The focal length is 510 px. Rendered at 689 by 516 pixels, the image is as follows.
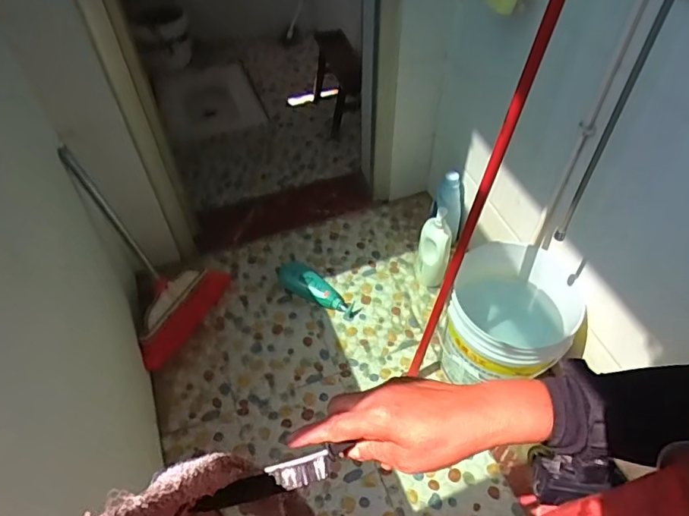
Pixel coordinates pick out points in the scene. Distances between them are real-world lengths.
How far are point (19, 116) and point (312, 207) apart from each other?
0.936m

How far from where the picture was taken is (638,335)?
112.3cm

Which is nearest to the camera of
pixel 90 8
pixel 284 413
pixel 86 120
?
pixel 90 8

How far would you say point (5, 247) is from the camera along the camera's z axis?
1236 millimetres

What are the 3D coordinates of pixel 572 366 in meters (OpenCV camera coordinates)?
(0.191, 0.091, 0.416)

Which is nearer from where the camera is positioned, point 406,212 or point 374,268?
point 374,268

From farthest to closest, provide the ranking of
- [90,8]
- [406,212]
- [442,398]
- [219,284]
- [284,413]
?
1. [406,212]
2. [219,284]
3. [284,413]
4. [90,8]
5. [442,398]

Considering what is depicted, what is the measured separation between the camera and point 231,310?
1634 millimetres

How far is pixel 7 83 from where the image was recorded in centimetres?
111.4

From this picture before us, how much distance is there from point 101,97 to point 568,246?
1.179 meters

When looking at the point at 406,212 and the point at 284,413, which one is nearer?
the point at 284,413

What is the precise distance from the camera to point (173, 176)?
1650 mm

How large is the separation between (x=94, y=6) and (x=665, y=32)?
110.3 centimetres

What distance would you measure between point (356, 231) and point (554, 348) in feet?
2.802

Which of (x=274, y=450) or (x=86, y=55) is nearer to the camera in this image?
(x=86, y=55)

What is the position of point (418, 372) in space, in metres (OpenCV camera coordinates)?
(0.221, 0.341, 1.513)

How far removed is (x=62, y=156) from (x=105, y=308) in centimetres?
41.1

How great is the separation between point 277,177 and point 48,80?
0.948 meters

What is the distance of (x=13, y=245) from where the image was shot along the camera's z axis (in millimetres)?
1242

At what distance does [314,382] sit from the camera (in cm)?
147.7

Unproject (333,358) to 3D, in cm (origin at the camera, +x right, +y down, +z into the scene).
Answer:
(-3.0, 29.9, 152.2)

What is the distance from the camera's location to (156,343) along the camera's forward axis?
4.933ft

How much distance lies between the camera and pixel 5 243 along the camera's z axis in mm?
1235
